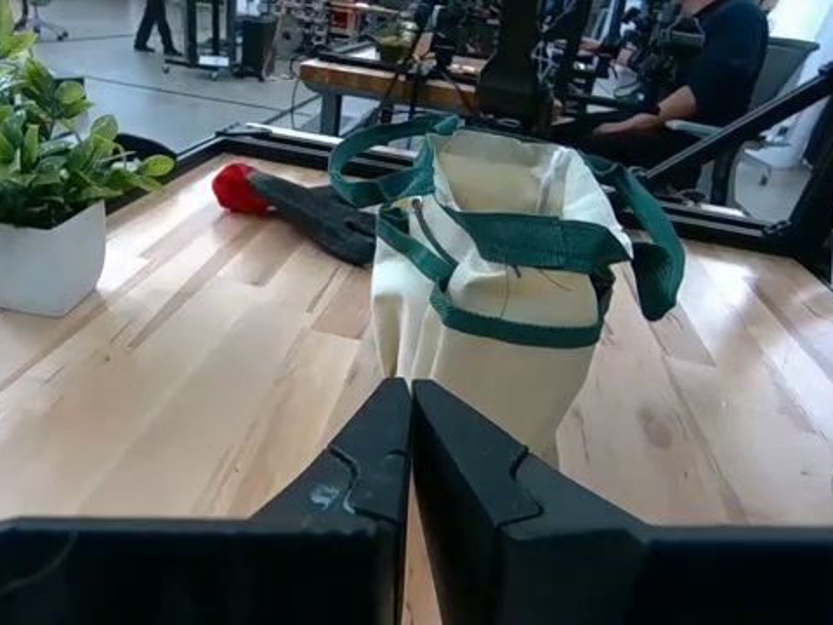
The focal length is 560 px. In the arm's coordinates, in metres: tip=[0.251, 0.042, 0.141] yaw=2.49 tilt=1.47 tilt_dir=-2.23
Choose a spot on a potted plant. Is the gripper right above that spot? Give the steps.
Potted plant: at (11, 174)
Going straight down, the gripper lands: below the picture
Error right in the picture ≈ -0.198 m
Error up in the picture ≈ 0.211 m
Picture right, in the arm's axes = (cos(yaw), sin(yaw)) = (cos(2.49), sin(2.49)) = (-0.795, 0.606)
Picture up, in the arm's axes = (-sin(yaw), cos(yaw)) = (-0.606, -0.795)
Move = error right × picture right + error up × picture up = -0.198 × (-0.795, 0.606) + 0.211 × (-0.606, -0.795) = (0.030, -0.288) m
New position = tip + move = (0.251, 0.042) + (0.030, -0.288) = (0.281, -0.246) m
Length of the move = √(0.030² + (-0.288)²) = 0.290 m
Lined up (within 0.02 m)? 0.290 ≥ 0.02, so no
